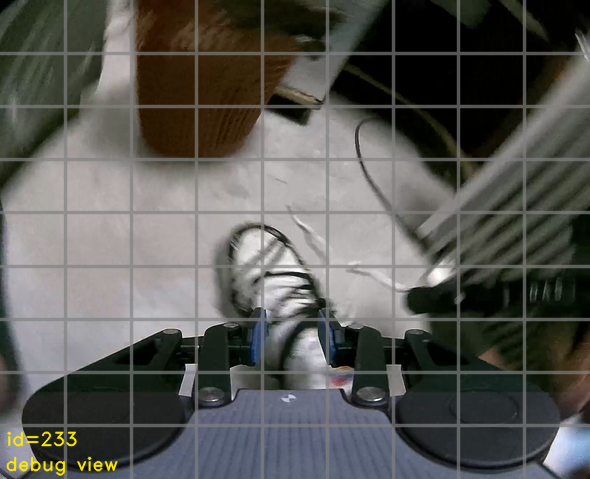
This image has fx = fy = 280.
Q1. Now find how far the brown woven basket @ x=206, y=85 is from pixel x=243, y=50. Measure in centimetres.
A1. Close to 6.0 centimeters.

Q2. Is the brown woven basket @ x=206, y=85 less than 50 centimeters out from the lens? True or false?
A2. true

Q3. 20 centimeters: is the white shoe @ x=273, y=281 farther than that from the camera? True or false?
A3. true

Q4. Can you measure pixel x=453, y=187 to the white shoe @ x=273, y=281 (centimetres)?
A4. I get 71.2 centimeters.

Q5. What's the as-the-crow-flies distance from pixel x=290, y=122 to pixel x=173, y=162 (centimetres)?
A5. About 27.4 centimeters.

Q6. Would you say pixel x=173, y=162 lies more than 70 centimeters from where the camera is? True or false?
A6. false

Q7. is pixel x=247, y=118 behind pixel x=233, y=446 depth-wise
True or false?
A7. true

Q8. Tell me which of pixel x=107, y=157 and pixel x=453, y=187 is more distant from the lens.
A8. Looks like pixel x=453, y=187.

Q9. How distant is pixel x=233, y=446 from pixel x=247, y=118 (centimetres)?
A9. Straight line: 37.9 centimeters.

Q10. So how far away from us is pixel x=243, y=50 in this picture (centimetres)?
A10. Estimated at 23.1 centimeters.

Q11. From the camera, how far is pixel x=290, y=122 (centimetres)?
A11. Roughly 52.9 centimeters from the viewpoint.

